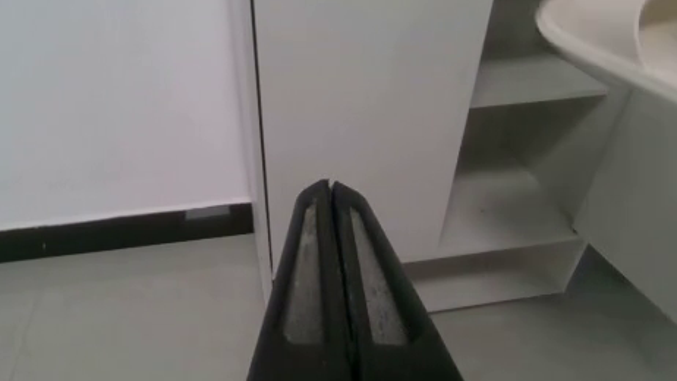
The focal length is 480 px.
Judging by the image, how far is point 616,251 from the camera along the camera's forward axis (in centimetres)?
77.9

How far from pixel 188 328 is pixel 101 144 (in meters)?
0.36

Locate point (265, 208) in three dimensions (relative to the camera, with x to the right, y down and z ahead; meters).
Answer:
(-0.099, 0.025, 0.629)

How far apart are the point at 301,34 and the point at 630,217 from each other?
22.22 inches

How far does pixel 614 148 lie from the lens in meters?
0.74

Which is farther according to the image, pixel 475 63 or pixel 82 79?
pixel 82 79

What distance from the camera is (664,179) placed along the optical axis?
0.69m

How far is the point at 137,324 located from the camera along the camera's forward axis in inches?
31.35

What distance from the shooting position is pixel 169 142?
0.85m

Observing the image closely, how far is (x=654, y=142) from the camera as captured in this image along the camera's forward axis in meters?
0.70

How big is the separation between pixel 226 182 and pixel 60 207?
317 mm

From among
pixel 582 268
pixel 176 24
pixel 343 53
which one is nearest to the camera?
pixel 343 53

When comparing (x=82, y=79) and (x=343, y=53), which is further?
(x=82, y=79)

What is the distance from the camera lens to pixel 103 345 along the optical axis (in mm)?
761

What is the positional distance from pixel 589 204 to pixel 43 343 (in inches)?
36.93

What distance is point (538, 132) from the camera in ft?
3.00

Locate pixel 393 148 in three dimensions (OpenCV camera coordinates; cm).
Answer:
(6.8, -5.4, 63.7)

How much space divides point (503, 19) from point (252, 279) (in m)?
0.65

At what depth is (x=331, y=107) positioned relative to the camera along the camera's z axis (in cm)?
57.5

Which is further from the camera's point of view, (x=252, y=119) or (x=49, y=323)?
(x=49, y=323)

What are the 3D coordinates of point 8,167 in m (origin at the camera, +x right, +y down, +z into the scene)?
(-0.587, -0.042, 0.789)

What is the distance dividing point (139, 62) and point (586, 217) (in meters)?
0.77

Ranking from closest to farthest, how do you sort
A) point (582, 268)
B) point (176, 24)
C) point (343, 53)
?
point (343, 53) < point (176, 24) < point (582, 268)
